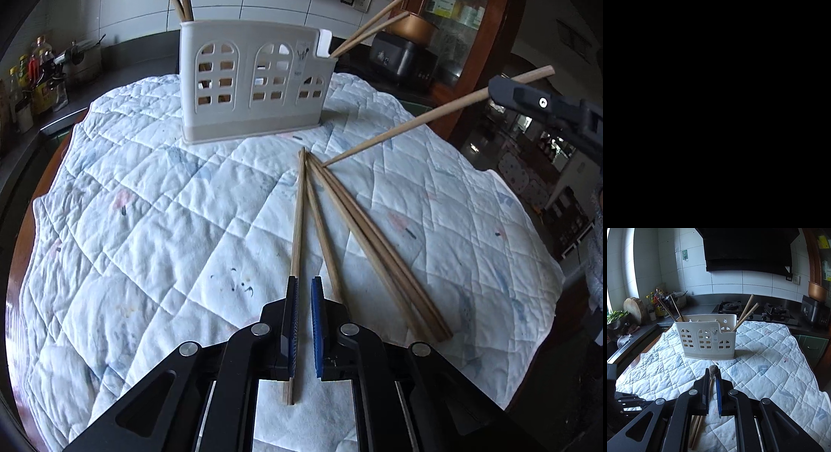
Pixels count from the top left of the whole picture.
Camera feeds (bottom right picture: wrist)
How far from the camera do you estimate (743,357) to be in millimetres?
371

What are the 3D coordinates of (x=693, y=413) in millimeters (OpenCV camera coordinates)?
(-19, 57, 66)

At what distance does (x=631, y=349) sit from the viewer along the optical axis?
53.3 centimetres

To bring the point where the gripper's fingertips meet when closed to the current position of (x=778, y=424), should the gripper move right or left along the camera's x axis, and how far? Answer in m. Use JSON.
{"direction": "right", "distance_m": 0.052}

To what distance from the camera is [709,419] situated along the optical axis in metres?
0.191

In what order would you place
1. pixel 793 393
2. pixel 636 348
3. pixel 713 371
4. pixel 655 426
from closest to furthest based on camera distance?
1. pixel 655 426
2. pixel 713 371
3. pixel 793 393
4. pixel 636 348

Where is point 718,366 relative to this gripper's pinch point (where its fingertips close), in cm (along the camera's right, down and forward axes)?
(0.7, 4.3, 21.5)

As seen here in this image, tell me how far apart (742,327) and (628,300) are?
0.985 meters

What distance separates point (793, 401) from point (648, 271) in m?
1.488

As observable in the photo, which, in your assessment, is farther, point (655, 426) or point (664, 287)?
point (664, 287)

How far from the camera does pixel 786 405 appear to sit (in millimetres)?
198

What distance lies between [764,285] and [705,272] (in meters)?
0.640

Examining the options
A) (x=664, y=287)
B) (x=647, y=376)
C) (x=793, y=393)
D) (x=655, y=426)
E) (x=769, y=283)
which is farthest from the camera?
(x=664, y=287)

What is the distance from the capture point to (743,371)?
31.5 centimetres

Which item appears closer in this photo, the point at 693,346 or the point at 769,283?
the point at 693,346

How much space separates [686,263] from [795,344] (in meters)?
1.261

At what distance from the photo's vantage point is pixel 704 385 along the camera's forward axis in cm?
9.2

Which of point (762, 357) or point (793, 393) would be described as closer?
point (793, 393)

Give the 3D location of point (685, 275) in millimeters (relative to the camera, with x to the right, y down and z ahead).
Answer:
(-373, -747, 1021)

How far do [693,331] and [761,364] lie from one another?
0.250 m

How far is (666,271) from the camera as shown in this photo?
1.000 metres

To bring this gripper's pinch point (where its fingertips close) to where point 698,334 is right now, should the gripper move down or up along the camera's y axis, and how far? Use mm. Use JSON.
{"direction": "up", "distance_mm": 59}

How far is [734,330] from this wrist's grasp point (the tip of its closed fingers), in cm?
20.5

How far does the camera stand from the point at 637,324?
767 mm

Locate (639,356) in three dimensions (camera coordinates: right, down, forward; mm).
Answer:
(-389, 76, 407)

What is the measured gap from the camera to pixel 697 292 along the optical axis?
1.116m

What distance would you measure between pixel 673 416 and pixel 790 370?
37.9 centimetres
